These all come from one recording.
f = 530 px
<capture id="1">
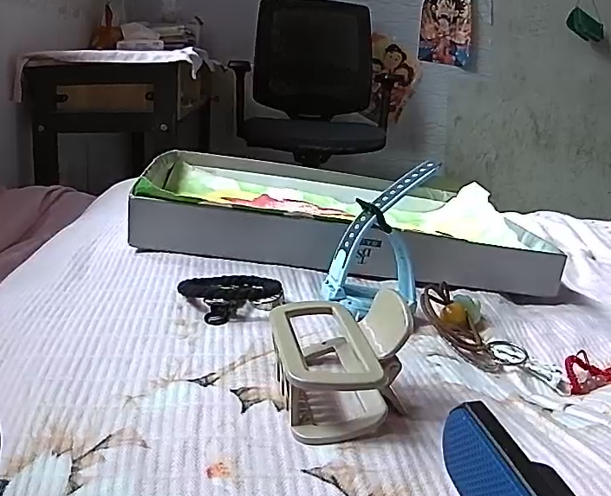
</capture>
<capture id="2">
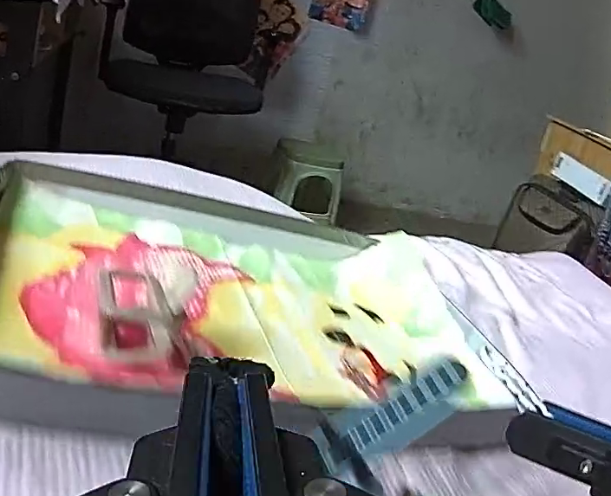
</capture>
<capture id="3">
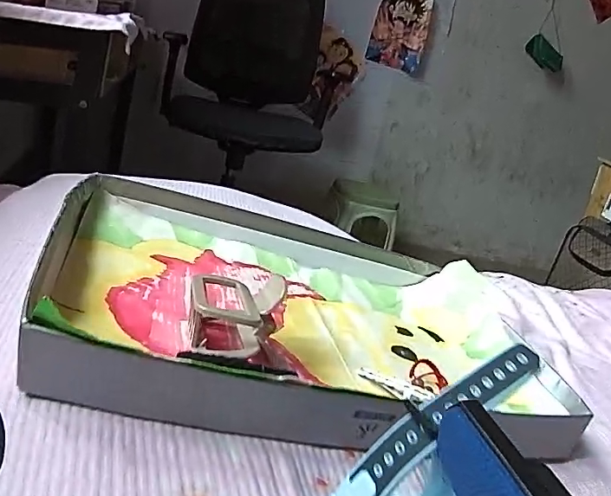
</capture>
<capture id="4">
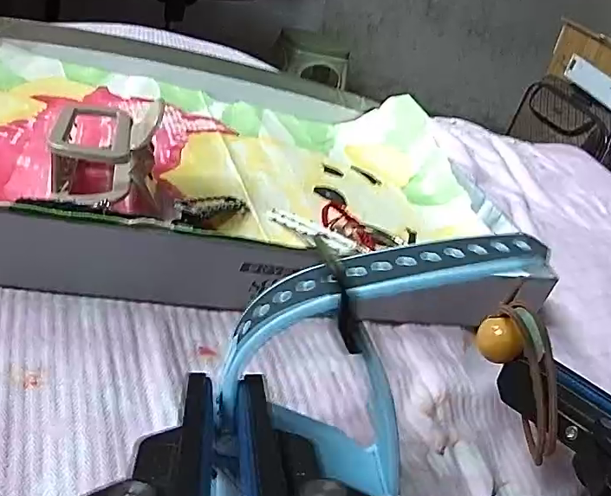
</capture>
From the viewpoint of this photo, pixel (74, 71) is 0.34 m away.
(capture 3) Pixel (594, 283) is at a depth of 1.52 m.
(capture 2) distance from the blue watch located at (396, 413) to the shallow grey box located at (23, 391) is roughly 0.14 m
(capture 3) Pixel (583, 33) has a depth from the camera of 2.33 m.
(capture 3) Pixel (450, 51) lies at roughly 2.25 m from the camera.
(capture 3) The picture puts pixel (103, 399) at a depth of 0.21 m.
